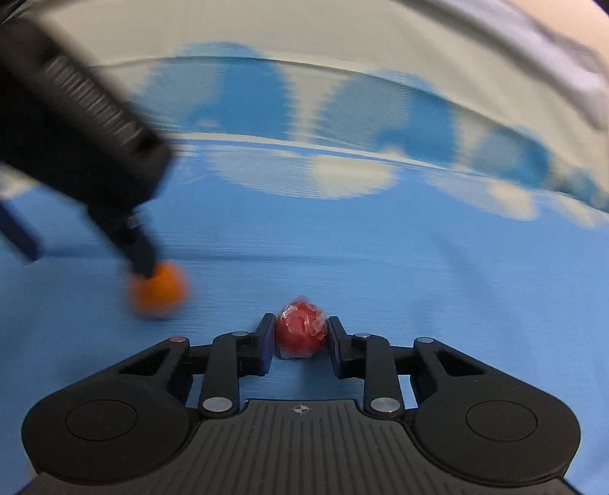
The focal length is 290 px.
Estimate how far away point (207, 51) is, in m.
0.331
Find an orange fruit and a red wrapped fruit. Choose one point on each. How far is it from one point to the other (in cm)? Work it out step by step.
Orange fruit: at (158, 291), depth: about 14.9 cm
Red wrapped fruit: at (301, 333), depth: about 12.8 cm
Difference in the image plane: about 8.4 cm
Depth difference = 14.9 - 12.8 = 2.1 cm
Straight-line distance = sqrt(difference in the image plane^2 + depth difference^2) = sqrt(8.4^2 + 2.1^2) = 8.7 cm
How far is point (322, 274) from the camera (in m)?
0.207
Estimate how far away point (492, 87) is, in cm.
37.5
